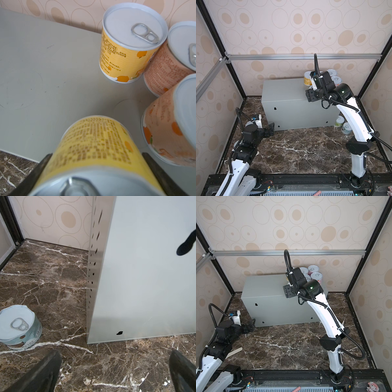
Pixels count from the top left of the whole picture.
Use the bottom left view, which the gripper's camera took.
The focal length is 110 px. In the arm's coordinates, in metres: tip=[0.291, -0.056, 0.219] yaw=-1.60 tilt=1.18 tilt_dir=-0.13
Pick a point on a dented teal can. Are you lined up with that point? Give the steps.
Dented teal can: at (13, 326)
Going straight down, the gripper lands at: (91, 379)
Gap right in the image ≈ -0.171 m
Gap up in the image ≈ 0.076 m
Image right, in the arm's axes = (cos(yaw), sin(yaw)) = (cos(-1.60), sin(-1.60)) = (-0.029, -1.000)
Image up, in the arm's axes = (-sin(yaw), cos(yaw)) = (1.000, -0.029)
Move = gap right * image right + gap up * image up = -0.171 * (-0.029, -1.000) + 0.076 * (1.000, -0.029) = (0.081, 0.169) m
Goal = tip + move = (0.291, -0.056) + (0.081, 0.169) = (0.372, 0.113) m
Length of the move = sqrt(0.081^2 + 0.169^2) = 0.187 m
Lined up (within 0.02 m)? 0.187 >= 0.02, so no
